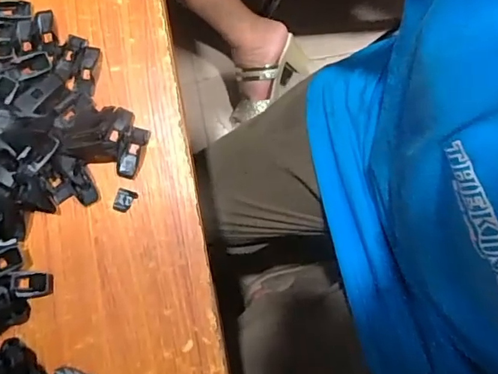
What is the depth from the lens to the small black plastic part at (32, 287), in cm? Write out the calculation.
Opposite edges: (10, 285), (53, 285)
True size parallel to the image plane ≈ 3.4 cm
Size in pixels = 53 - 10 = 43 px
Focal length ≈ 460 px
Depth = focal length * true size / size in pixels = 460 * 3.4 / 43 = 36.4 cm
